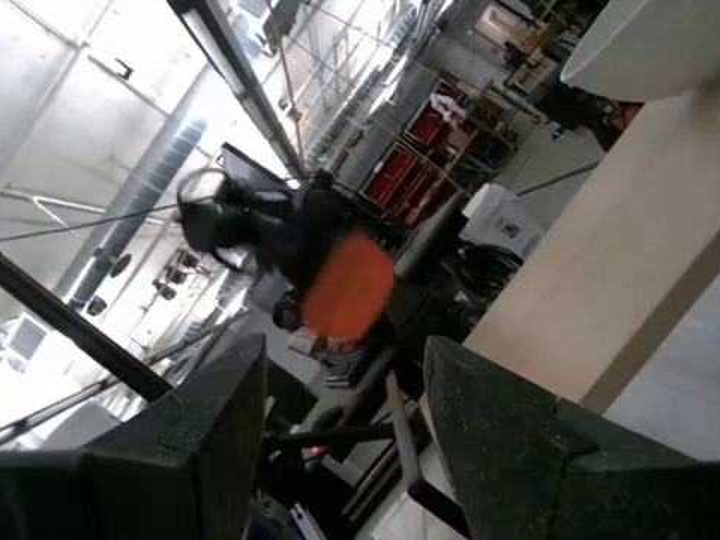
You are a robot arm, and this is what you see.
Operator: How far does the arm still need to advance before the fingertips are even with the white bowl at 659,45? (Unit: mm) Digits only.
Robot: 205
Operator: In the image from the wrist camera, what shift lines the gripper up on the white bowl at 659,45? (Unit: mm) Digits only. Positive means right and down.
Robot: [192, -82]
